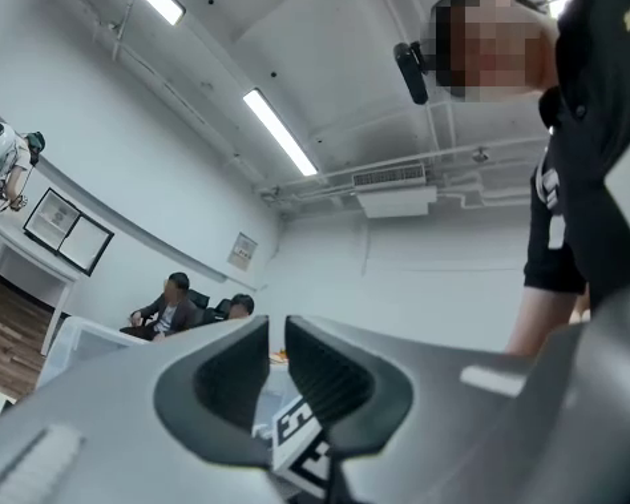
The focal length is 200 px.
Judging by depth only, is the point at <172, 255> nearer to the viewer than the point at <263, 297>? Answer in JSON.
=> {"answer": true}
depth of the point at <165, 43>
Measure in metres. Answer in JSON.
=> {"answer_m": 1.14}
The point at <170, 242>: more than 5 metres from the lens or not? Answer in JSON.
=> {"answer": false}
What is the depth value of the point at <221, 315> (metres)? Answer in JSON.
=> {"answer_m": 1.63}
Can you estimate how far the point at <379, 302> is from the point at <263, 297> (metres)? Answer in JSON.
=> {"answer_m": 1.89}
